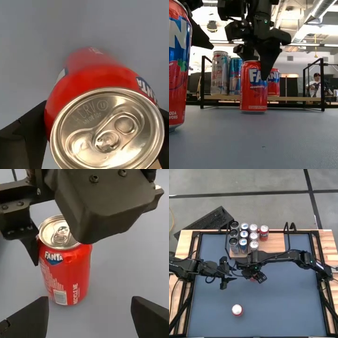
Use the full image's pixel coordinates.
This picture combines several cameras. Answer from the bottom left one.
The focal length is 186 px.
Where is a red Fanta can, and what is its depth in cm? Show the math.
Location: (67, 276)
Edges: (39, 261), (90, 258)
Apparent size = sqrt((90 - 39)^2 + (261 - 258)^2) = 51 px
Physical size: about 5.5 cm
Depth = focal length * physical size / apparent size = 186 * 5.5 / 51 = 20.1 cm
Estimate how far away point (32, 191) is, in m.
0.14
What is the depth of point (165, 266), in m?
0.32
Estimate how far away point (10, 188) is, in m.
0.13
